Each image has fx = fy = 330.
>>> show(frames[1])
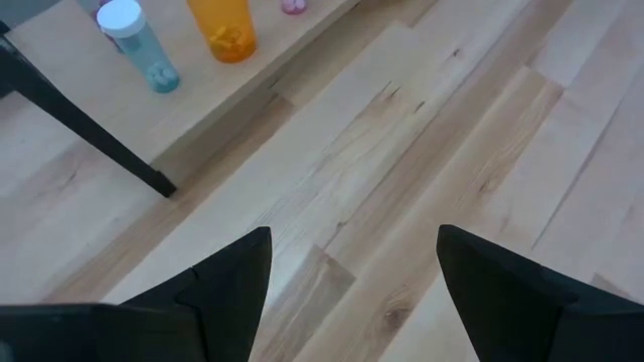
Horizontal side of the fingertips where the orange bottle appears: left
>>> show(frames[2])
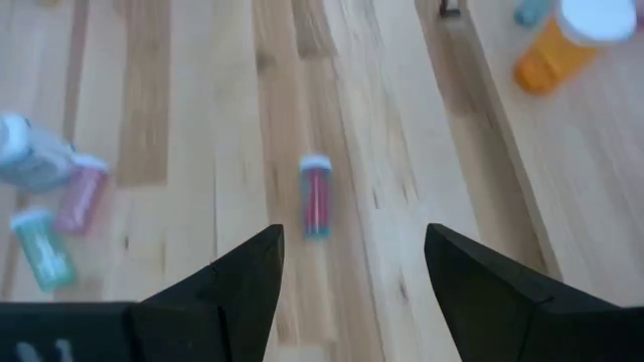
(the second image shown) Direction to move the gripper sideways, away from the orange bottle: left.
